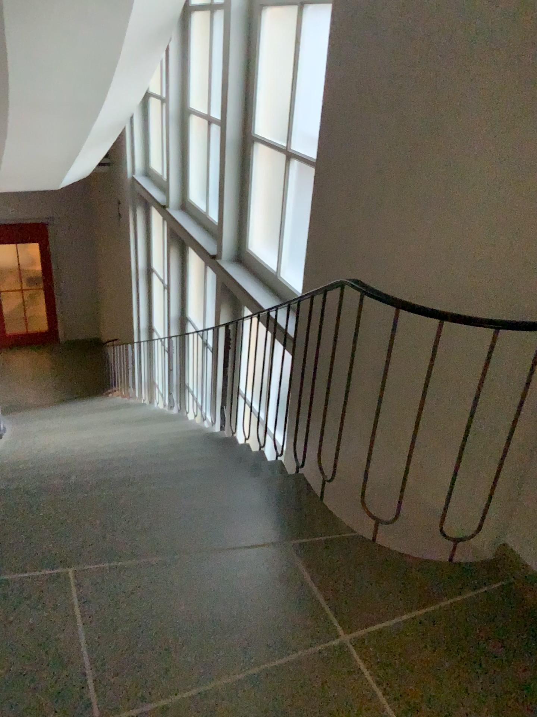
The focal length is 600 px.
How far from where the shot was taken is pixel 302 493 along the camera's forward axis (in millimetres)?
2424

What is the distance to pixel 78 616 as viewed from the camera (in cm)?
179

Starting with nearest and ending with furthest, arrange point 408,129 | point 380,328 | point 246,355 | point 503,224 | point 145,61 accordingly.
point 503,224 → point 408,129 → point 380,328 → point 246,355 → point 145,61

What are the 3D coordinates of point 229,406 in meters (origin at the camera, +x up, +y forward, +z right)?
(-0.37, 3.97, -0.25)

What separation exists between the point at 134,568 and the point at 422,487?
3.95ft

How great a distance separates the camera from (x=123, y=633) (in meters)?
1.75

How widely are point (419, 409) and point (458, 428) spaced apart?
0.22 m

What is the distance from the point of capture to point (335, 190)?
294cm

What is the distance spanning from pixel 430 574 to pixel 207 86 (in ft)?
12.7

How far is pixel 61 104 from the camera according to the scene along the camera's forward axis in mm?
4922

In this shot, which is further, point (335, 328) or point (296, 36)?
point (296, 36)

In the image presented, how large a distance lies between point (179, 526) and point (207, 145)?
3.48 metres

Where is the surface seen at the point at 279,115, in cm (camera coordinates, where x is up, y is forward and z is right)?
(172, 438, 9)

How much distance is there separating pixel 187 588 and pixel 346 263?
1.66m

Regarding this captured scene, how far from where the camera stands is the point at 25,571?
1.92 metres

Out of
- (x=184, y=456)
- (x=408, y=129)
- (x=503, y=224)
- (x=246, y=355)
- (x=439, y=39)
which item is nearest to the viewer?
(x=503, y=224)

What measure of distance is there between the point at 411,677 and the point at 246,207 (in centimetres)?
370

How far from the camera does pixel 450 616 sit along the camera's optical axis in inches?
74.1

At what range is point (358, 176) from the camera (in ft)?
8.96

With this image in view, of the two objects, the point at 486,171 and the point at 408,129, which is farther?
the point at 408,129

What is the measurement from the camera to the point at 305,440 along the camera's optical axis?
9.07 feet

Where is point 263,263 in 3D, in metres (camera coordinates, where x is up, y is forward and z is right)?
(0.69, 4.73, -0.04)

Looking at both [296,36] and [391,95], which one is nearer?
[391,95]
